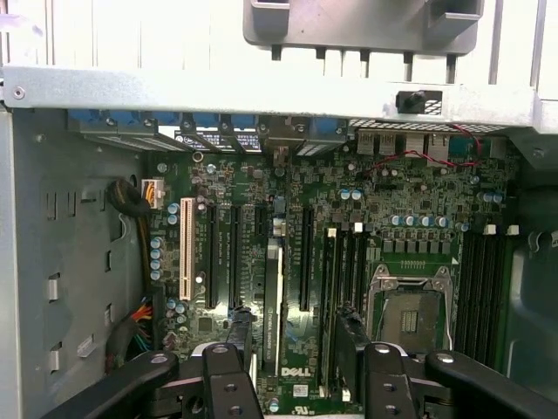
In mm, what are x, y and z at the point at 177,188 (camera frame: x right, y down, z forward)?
(-86, -22, 293)

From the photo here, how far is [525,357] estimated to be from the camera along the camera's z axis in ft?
0.952

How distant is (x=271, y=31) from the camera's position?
29.7 cm

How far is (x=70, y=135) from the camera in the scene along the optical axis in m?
0.186

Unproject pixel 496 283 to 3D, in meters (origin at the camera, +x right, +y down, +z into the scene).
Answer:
(0.195, 0.062, 0.303)

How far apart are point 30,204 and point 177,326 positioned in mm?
180

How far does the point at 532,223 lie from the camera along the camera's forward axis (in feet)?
0.935

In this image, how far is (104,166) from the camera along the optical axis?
0.227 metres

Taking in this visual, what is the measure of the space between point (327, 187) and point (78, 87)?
20.2 cm

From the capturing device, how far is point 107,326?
240 mm

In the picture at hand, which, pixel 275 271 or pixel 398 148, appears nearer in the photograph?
pixel 275 271

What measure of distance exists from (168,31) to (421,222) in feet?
0.909

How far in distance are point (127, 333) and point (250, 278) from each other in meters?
0.106

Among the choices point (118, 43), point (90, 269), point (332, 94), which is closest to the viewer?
point (332, 94)

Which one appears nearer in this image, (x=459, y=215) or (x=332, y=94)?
(x=332, y=94)

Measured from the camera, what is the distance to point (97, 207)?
22.1 cm

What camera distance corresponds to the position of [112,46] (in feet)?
0.995

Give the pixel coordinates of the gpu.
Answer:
(275,302)
